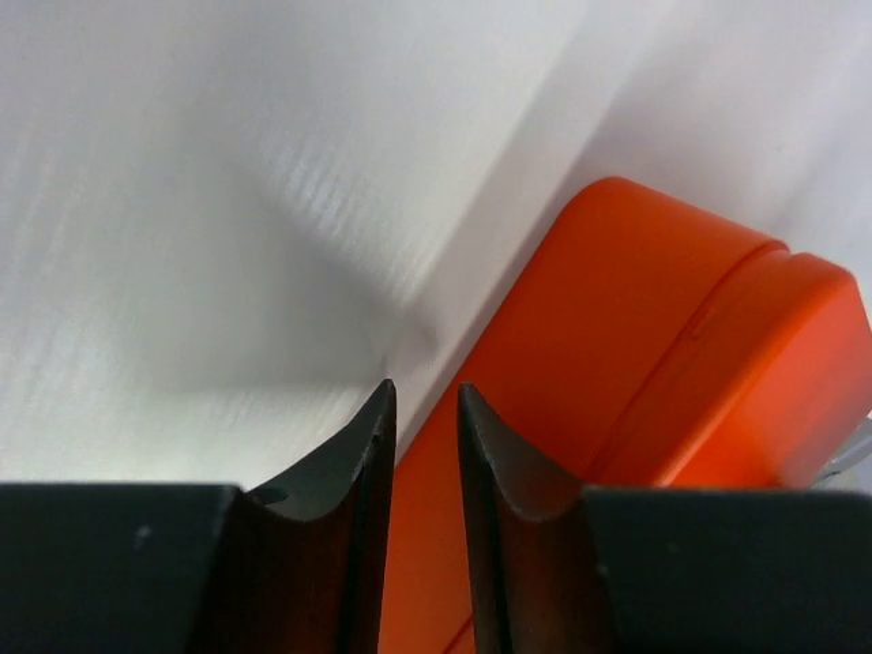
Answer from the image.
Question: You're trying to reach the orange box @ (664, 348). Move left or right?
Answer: Should be right.

